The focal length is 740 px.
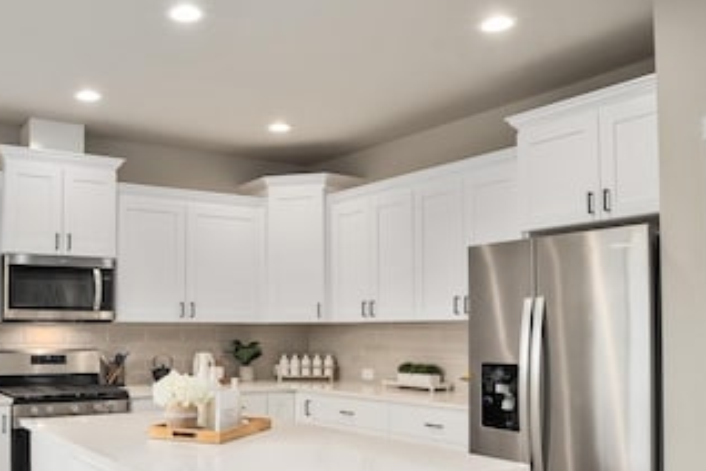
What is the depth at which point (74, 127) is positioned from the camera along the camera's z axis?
4.66 m

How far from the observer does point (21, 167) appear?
14.3 ft

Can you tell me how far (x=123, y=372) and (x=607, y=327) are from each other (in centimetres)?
318

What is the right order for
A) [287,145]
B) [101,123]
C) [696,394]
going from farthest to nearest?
[287,145] → [101,123] → [696,394]

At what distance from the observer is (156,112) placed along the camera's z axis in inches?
181

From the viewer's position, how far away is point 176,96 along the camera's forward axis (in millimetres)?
4324

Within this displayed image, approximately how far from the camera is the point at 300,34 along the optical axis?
3531 mm

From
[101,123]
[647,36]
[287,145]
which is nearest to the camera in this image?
[647,36]

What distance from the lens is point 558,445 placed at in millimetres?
3316

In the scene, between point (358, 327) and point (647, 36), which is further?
point (358, 327)

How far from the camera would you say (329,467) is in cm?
206

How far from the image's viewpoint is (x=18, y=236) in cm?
429

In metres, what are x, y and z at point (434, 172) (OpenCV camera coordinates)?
(0.45, -0.36, 4.66)

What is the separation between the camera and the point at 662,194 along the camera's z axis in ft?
10.5

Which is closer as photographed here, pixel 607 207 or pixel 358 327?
pixel 607 207

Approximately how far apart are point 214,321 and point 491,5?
288cm

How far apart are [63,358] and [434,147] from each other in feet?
9.45

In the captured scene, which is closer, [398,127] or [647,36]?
[647,36]

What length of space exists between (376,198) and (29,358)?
99.4 inches

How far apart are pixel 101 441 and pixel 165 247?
277 cm

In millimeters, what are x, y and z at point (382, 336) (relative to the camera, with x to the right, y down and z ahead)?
(195, 729, 5369)

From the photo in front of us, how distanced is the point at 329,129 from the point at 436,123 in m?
0.70

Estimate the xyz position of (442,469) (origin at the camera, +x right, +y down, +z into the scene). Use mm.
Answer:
(242, 651, 2073)
